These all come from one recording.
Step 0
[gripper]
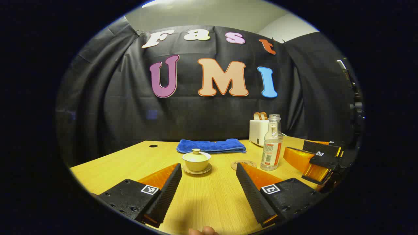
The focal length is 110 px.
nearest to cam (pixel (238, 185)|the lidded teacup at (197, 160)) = pixel (238, 185)
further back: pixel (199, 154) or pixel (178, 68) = pixel (178, 68)
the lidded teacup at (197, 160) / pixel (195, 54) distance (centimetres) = 73
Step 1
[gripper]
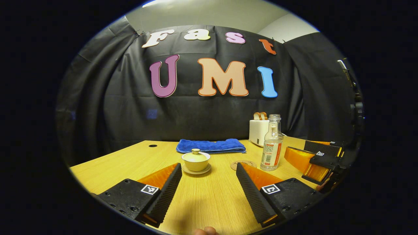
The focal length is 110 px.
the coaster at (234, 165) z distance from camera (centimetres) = 31
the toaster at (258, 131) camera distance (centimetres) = 51
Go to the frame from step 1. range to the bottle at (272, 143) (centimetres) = 23
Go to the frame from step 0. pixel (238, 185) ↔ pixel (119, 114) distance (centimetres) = 81
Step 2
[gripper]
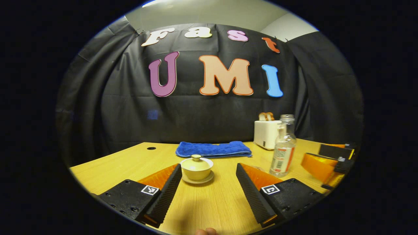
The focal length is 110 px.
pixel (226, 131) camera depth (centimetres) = 62
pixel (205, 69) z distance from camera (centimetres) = 55
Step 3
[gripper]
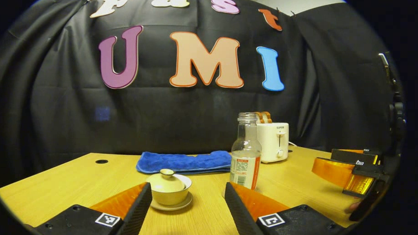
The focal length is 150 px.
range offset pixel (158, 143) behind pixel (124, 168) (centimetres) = 19
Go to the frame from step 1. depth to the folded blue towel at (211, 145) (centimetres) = 45
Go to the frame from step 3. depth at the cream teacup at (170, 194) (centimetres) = 20
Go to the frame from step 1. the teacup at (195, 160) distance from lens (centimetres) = 25
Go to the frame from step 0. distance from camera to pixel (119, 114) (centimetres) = 54
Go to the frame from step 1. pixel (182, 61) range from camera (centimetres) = 59
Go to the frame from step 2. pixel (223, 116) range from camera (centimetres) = 60
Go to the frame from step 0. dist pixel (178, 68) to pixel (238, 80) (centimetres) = 41
